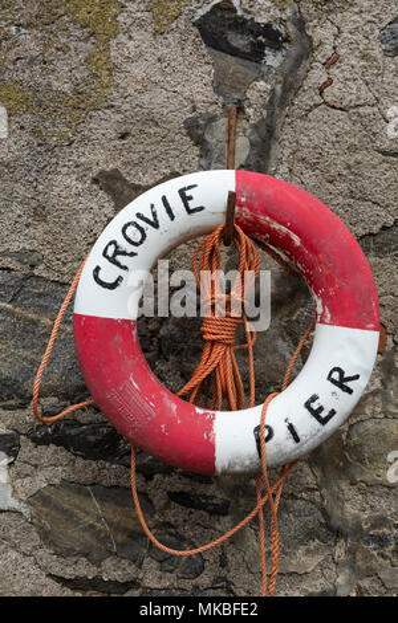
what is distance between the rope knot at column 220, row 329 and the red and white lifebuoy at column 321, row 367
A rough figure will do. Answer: 0.3m
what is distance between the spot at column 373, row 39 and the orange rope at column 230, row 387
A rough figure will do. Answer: 1.0m
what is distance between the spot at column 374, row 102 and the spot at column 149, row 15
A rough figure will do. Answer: 0.7m
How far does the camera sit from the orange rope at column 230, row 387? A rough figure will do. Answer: 2.2m
